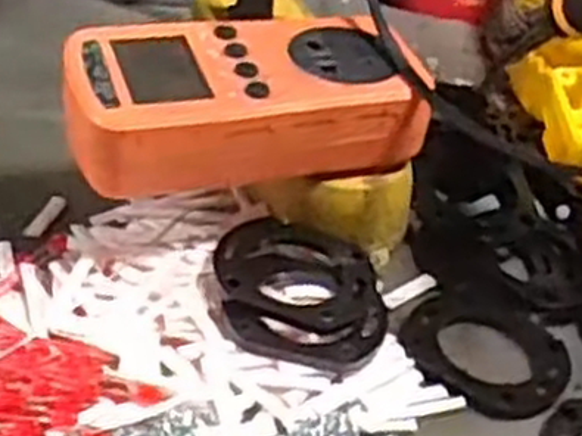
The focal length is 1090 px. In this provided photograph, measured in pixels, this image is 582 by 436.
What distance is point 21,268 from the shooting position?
1.287 feet

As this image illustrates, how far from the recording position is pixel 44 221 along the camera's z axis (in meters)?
0.42

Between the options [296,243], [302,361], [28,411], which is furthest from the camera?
[296,243]

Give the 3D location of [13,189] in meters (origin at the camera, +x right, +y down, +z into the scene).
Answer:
(-0.113, -0.012, 0.440)

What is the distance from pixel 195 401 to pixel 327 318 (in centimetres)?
5.6

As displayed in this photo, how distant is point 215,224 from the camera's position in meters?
0.42

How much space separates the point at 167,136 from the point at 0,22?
0.24 metres

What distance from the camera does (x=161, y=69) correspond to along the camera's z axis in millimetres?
380

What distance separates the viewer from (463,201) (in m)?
0.45

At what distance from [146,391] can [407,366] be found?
89mm

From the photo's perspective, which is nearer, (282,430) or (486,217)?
(282,430)

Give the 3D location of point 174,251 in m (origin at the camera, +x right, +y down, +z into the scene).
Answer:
(-0.043, 0.012, 0.402)

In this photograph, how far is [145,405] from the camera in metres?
0.34

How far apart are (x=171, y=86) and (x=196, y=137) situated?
0.076ft

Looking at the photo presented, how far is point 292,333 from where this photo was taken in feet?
1.22

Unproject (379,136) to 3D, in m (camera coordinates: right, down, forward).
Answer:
(0.032, -0.029, 0.389)

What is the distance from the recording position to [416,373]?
36.8 centimetres

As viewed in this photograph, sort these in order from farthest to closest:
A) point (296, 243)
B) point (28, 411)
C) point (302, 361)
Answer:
point (296, 243) → point (302, 361) → point (28, 411)

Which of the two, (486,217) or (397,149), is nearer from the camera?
(397,149)

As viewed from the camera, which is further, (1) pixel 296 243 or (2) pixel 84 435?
(1) pixel 296 243

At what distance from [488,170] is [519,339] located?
3.38 inches

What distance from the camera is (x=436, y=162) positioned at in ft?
1.48
